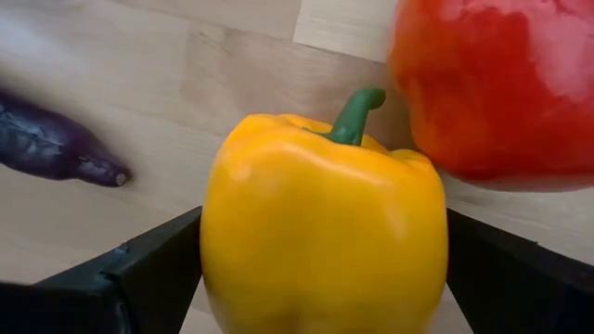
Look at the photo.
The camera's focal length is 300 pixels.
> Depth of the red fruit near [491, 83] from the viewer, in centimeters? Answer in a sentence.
The estimated depth of the red fruit near [491, 83] from the camera is 7.1 centimeters.
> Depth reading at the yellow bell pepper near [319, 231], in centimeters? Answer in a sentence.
In this image, the depth of the yellow bell pepper near [319, 231] is roughly 7.2 centimeters.
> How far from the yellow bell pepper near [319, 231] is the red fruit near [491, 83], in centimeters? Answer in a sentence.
The estimated distance from the yellow bell pepper near [319, 231] to the red fruit near [491, 83] is 5.4 centimeters.
